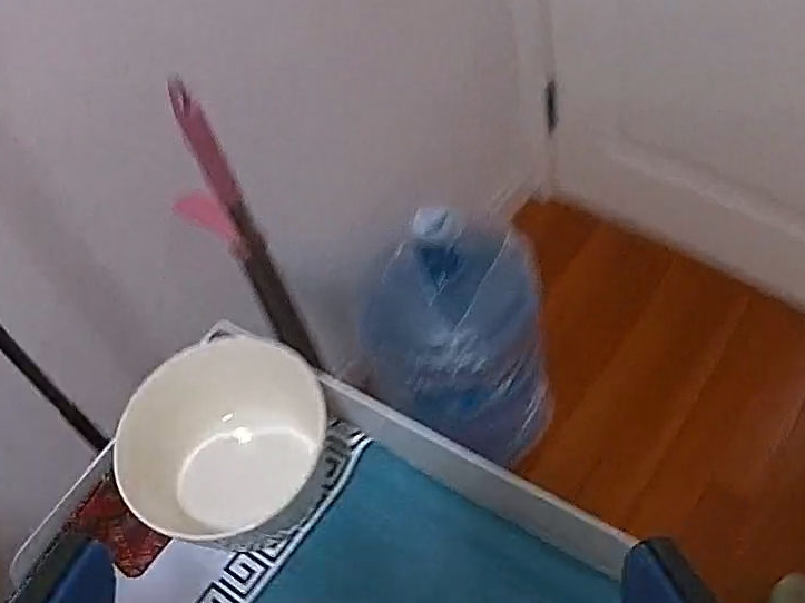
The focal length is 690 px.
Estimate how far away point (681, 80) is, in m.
1.012
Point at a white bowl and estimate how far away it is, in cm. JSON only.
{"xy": [222, 436], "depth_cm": 38.7}
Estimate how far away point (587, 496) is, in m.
1.076
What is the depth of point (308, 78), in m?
0.856
